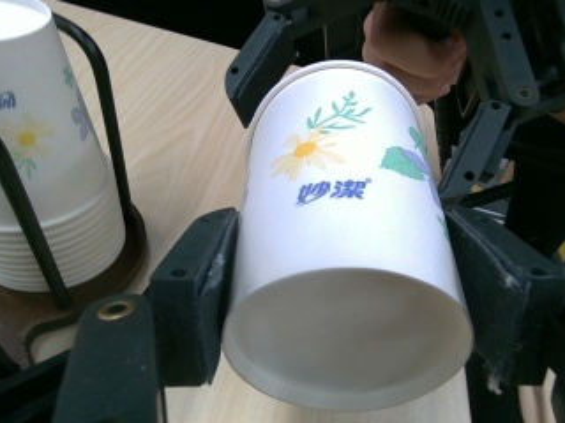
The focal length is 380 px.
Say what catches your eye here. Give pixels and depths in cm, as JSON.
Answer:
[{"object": "white paper cup", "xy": [345, 238], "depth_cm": 6.5}]

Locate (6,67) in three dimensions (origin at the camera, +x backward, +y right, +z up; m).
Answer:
(-0.137, -0.096, 0.050)

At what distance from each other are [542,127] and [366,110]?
0.366 m

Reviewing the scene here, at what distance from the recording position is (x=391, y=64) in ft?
0.586

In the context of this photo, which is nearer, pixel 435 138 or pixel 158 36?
pixel 435 138

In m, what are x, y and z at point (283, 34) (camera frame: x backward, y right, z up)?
(-0.143, 0.001, 0.067)

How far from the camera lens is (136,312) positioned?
0.207ft

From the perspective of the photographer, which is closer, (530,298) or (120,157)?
(530,298)

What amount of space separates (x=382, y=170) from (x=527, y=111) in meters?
0.078

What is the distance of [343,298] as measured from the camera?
66 millimetres

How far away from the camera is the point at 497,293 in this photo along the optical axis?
0.225 ft

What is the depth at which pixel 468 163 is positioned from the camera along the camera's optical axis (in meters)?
0.115

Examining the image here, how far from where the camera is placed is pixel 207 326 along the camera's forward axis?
70mm

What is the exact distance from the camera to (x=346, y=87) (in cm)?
9.7

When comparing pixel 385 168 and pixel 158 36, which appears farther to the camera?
pixel 158 36

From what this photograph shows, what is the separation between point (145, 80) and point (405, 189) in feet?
1.275

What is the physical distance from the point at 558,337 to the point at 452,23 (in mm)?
130

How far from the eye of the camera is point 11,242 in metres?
0.176
